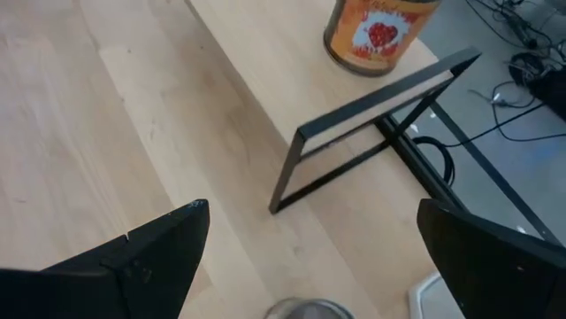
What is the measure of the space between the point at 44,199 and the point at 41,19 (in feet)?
0.896

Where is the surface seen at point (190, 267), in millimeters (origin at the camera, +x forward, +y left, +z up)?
(92, 30, -34)

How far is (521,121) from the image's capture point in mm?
1720

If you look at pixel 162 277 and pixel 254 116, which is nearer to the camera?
pixel 162 277

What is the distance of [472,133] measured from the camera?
1611 millimetres

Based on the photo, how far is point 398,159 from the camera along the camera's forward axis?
40.9 cm

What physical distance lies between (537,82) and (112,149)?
7.957 feet

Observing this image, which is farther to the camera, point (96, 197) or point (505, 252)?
point (96, 197)

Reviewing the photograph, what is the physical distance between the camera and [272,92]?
9.32 inches

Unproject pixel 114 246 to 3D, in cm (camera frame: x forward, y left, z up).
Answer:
(6.8, 4.1, -2.0)

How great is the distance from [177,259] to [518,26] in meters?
2.913

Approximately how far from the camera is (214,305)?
293mm

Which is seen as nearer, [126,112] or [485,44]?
[126,112]

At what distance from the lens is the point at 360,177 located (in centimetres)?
38.7

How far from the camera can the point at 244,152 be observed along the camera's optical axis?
0.371m

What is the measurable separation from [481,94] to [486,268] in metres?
2.102

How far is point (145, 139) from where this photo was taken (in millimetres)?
354

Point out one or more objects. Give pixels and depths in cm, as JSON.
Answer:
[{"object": "can labels", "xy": [378, 32], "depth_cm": 22.2}]
